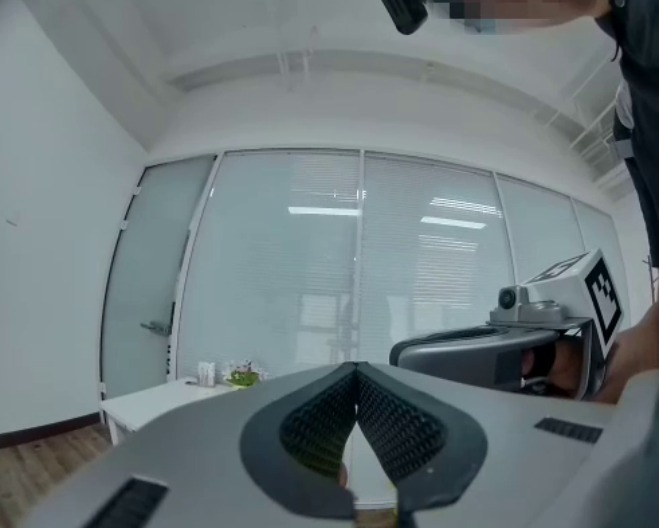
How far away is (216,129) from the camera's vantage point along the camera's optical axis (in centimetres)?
155.5

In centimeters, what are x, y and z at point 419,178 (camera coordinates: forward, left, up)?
(130.3, -63.6, 62.5)

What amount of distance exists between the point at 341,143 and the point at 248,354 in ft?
5.158

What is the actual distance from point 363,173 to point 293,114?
2.953 feet

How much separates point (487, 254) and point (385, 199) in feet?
2.595

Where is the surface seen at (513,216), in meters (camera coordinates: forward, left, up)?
(1.177, -1.405, 0.369)

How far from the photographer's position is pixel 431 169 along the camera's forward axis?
4.326ft

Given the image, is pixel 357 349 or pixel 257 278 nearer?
pixel 357 349

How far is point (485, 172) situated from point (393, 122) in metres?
0.880

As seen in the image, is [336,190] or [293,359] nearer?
[293,359]

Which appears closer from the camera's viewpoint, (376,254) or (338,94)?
(376,254)

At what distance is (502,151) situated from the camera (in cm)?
135.1

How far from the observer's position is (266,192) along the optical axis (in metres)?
1.345

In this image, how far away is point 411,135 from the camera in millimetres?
1421

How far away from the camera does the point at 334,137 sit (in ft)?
4.723

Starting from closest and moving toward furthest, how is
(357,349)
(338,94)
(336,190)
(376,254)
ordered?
(357,349)
(376,254)
(336,190)
(338,94)

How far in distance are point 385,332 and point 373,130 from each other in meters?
1.515

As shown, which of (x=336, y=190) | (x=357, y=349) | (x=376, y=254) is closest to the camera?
(x=357, y=349)

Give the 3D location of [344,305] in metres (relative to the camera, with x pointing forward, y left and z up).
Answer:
(1.117, -0.080, -0.233)

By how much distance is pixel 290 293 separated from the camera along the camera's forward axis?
1.159 m

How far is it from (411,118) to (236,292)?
1950 millimetres

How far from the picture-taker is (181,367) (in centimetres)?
108.1

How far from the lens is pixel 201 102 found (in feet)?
5.641
